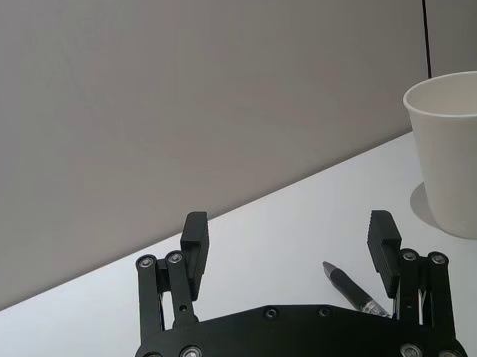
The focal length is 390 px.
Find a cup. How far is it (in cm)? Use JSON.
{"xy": [472, 152], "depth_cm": 26.6}
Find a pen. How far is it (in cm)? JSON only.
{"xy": [355, 291], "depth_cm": 27.8}
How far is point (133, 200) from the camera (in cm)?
39.0
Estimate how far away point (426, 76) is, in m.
0.48
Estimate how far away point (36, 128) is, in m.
0.33
